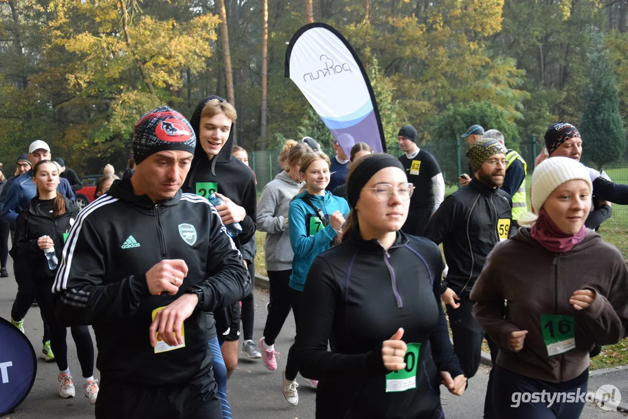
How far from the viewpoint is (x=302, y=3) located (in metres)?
43.6

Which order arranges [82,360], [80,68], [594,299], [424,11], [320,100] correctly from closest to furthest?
[594,299] < [82,360] < [320,100] < [80,68] < [424,11]

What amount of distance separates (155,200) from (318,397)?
1125 millimetres

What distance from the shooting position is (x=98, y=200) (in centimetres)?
293

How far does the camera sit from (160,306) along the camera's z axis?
9.29 ft

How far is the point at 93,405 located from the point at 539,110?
4033cm

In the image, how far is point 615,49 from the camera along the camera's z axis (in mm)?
38812

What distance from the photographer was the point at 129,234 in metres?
2.81

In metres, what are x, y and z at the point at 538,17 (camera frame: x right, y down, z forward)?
(15.58, -13.30, 44.97)

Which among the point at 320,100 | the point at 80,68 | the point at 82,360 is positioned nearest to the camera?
the point at 82,360

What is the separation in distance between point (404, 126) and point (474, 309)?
6.99 metres

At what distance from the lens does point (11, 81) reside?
40.4 meters

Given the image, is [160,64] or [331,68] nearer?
[331,68]

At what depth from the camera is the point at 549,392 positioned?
10.3ft

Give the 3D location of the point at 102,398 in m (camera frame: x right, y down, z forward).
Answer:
(-0.95, 0.85, 2.90)

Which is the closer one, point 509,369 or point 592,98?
point 509,369

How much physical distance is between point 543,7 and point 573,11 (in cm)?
436

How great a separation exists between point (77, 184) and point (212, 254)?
10.6 meters

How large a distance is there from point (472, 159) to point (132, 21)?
2669 centimetres

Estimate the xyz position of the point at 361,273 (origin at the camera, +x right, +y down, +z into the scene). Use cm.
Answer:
(19, 26, 267)

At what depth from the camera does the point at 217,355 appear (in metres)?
3.50

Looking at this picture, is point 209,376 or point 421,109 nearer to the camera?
point 209,376

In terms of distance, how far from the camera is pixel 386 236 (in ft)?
9.12
